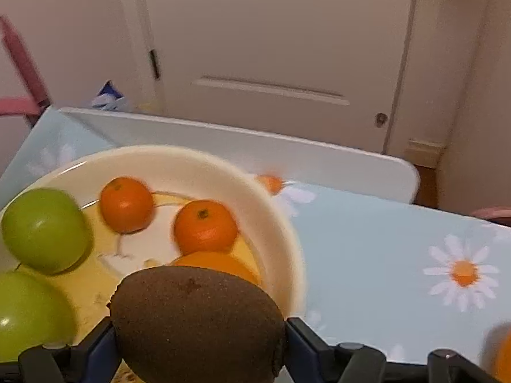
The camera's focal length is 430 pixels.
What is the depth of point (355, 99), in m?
1.180
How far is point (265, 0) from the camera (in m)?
1.024
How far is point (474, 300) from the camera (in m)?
0.223
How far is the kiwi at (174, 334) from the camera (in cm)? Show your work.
Actual size ≈ 5.1 cm
Edges: (115, 329), (283, 345)
Apparent size = sqrt((283 - 115)^2 + (345 - 329)^2) = 169 px
Depth = focal length * actual size / apparent size = 430 * 5.1 / 169 = 13.0 cm
